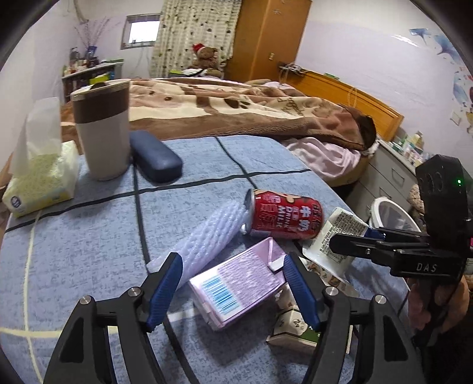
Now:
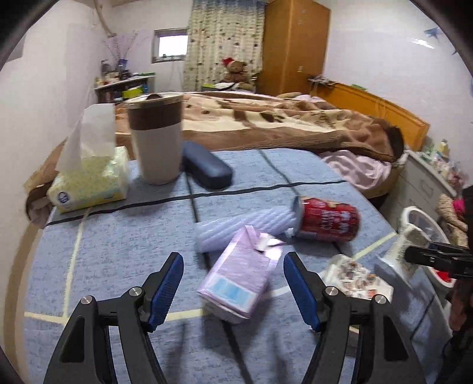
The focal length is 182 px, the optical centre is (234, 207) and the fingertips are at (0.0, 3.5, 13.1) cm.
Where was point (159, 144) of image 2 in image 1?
[102, 136]
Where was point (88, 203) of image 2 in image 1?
[38, 206]
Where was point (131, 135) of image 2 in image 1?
[77, 128]
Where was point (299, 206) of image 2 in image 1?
[251, 201]
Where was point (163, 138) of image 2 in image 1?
[107, 129]
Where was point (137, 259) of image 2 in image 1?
[81, 266]
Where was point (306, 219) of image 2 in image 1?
[258, 216]
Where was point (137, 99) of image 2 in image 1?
[82, 90]
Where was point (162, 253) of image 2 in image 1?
[104, 258]
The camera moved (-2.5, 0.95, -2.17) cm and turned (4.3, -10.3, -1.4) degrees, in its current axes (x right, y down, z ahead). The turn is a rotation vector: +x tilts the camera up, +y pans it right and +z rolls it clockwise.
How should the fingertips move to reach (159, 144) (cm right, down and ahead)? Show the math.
Match in image 1: (102, 136)
Lens distortion: too large to triangulate
Depth: about 22.0 cm
Right of the camera: about -10.1 cm
Down from the camera: about -8.5 cm
From the fingertips = (right, down, depth) - fingertips = (-10.1, -8.5, 22.0) - (0.0, 3.5, 13.1) = (-10.1, -12.0, 8.9) cm
Would the fingertips close on that exact spot? no
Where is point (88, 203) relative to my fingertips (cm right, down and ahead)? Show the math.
Match in image 1: (38, 206)
Lens distortion: too large to triangulate
Depth: about 19.5 cm
Right of the camera: about -20.6 cm
Down from the camera: about -0.5 cm
From the fingertips = (right, down, depth) - fingertips = (-20.6, -0.5, 19.5) - (0.0, 3.5, 13.1) = (-20.6, -4.0, 6.4) cm
Would the fingertips close on that exact spot? no
